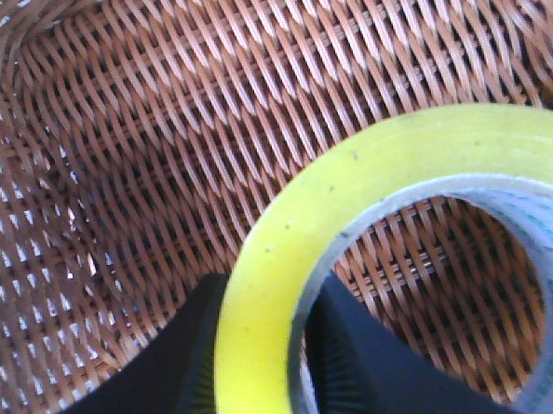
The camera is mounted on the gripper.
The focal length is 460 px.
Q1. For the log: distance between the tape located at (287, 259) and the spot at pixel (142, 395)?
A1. Around 3.5 centimeters

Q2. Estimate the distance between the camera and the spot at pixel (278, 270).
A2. Around 8.9 centimeters

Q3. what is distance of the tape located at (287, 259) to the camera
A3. Around 8.9 centimeters

